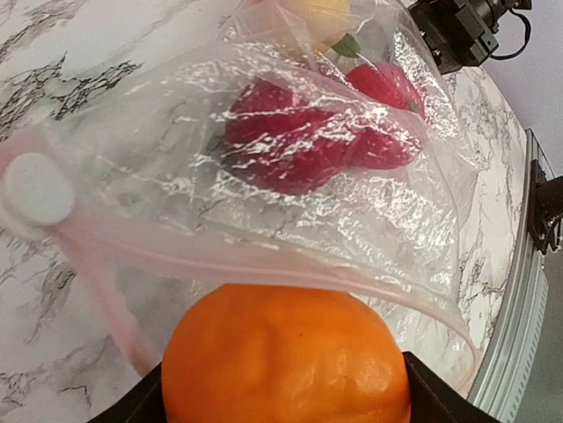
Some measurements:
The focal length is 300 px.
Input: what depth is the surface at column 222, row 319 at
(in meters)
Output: 0.072 m
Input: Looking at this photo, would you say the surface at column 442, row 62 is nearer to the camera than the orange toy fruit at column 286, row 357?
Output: no
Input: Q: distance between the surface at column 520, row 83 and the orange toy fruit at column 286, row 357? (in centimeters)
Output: 69.0 cm
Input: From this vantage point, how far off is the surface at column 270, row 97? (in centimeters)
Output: 15.5 cm
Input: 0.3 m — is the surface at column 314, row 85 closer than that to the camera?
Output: yes
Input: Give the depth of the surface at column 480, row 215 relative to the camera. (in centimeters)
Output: 27.8 cm
